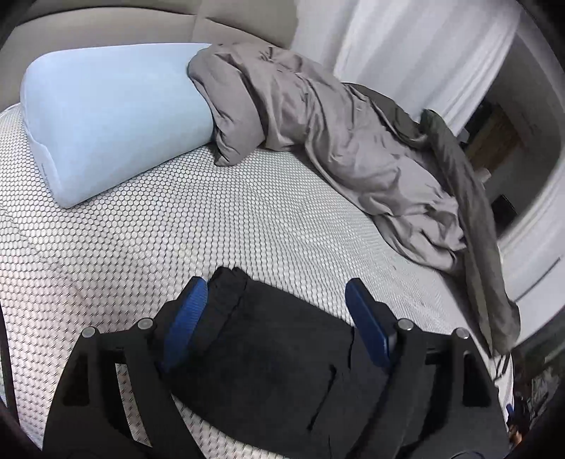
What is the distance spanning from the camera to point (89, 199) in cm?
21.6

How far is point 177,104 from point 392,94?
127.1 centimetres

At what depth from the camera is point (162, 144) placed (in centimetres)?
29.9

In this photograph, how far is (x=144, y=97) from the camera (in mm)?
252

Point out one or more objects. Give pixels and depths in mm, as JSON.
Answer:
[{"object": "black pants", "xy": [282, 370], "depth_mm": 202}]

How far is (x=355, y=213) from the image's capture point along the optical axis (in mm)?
513

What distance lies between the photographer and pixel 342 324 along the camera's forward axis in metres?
0.285

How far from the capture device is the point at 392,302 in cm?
37.2

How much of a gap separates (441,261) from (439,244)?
0.070m

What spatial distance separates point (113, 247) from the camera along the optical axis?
0.205m

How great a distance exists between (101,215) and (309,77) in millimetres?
586

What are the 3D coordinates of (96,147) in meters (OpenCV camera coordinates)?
(-0.237, -0.101, 0.202)

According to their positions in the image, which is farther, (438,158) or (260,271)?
(438,158)

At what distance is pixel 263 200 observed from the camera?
0.395 meters

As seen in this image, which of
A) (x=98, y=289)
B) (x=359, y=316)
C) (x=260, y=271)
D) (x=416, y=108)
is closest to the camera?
(x=359, y=316)

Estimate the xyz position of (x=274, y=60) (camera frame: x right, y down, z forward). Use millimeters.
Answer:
(-5, -445, 469)

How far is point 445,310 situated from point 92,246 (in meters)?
0.758

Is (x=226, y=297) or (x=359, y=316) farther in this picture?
(x=226, y=297)
